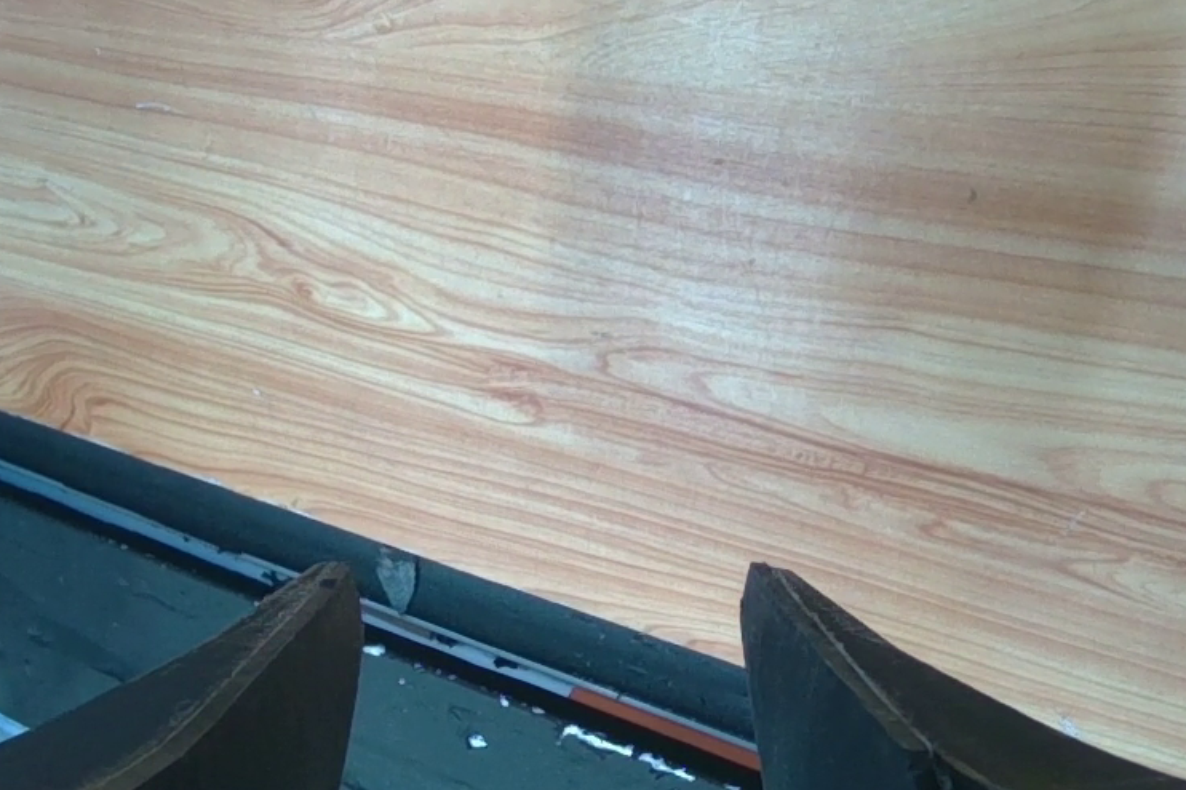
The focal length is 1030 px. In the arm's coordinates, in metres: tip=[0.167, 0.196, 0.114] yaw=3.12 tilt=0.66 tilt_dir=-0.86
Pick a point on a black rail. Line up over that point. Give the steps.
Black rail: pixel (141, 526)
Where the gripper would land: (764, 382)
Gap right in the image ≈ -0.238 m
Gap up in the image ≈ -0.095 m
Image right, in the arm's axes = (cos(yaw), sin(yaw)) = (cos(3.12), sin(3.12)) = (-1.000, 0.022)
Image up, in the arm's axes = (-sin(yaw), cos(yaw)) = (-0.022, -1.000)
Move = gap right × image right + gap up × image up = -0.238 × (-1.000, 0.022) + (-0.095) × (-0.022, -1.000) = (0.240, 0.090) m
New position = tip + move = (0.167, 0.196) + (0.240, 0.090) = (0.407, 0.286) m
Distance to move = √(0.240² + 0.090²) = 0.256 m
Lined up to begin with (within 0.02 m)? 0.256 ≥ 0.02, so no
